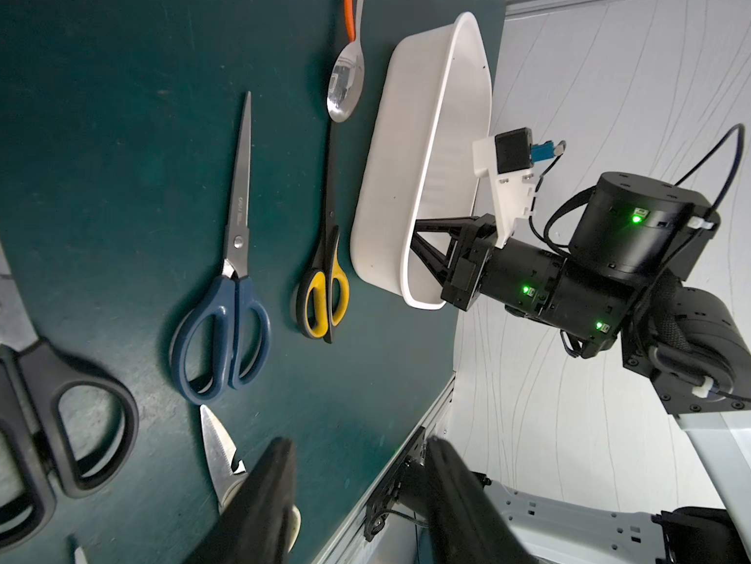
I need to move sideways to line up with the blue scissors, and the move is 77 millimetres to the left.
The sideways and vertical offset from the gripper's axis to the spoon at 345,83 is 12 millimetres to the left and 96 millimetres up.
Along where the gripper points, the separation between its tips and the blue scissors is 99 millimetres.
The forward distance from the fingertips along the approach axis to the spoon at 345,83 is 211 millimetres.
